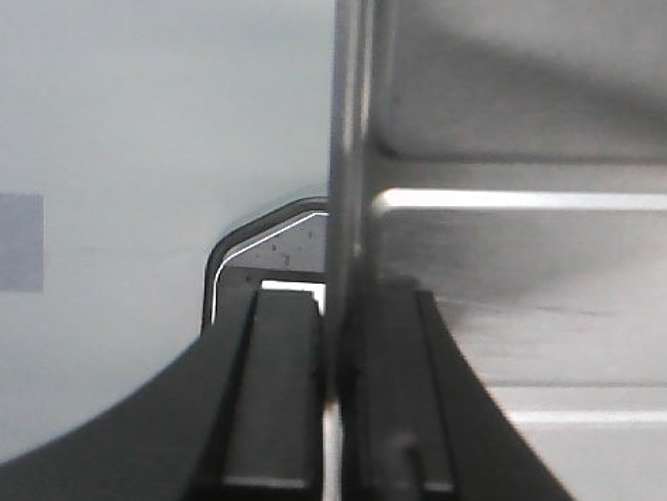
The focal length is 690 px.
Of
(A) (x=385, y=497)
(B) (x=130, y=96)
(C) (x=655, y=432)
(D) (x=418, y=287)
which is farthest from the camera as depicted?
(B) (x=130, y=96)

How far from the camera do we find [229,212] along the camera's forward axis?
1.009 meters

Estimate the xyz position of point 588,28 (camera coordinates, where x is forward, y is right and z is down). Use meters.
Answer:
(0.144, 0.054, -0.046)

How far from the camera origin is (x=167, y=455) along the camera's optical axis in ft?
0.248

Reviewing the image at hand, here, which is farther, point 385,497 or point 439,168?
point 439,168

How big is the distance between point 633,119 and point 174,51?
2.755 feet

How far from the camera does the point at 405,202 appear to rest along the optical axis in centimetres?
15.3

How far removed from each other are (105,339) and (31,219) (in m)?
0.217

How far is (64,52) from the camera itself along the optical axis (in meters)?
0.905

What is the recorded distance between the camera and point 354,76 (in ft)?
0.432

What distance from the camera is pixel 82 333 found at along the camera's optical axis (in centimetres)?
112.1

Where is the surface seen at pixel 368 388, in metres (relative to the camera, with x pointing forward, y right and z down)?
(0.096, 0.005, 0.019)

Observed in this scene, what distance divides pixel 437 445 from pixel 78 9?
0.953m

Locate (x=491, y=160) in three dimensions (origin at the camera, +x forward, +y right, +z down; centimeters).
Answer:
(14.8, 3.4, -1.9)

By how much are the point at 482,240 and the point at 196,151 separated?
829 millimetres

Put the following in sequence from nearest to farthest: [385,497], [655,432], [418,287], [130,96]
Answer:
[385,497]
[418,287]
[655,432]
[130,96]

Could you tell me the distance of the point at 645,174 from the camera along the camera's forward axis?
0.159 metres

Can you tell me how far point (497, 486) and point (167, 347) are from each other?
3.586 feet

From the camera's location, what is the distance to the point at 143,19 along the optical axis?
0.899 m

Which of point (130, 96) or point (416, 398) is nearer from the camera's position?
point (416, 398)

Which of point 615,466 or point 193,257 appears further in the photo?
point 193,257

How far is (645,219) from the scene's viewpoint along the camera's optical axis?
158mm

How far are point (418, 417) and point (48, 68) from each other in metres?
0.941
